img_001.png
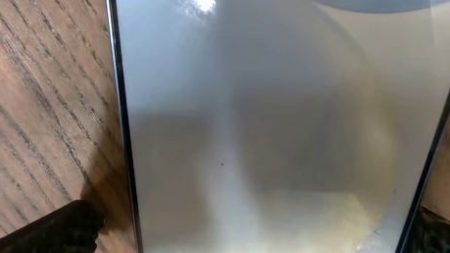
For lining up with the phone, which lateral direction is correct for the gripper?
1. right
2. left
1. right
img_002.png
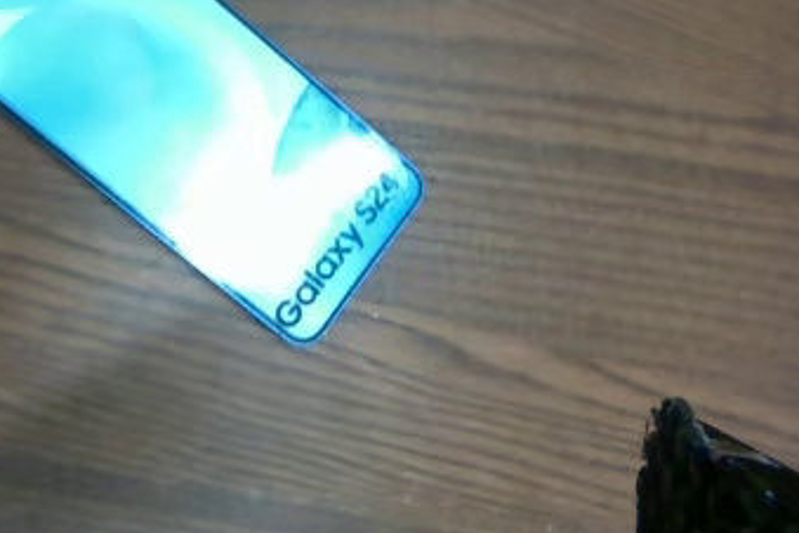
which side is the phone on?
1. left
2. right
1. left
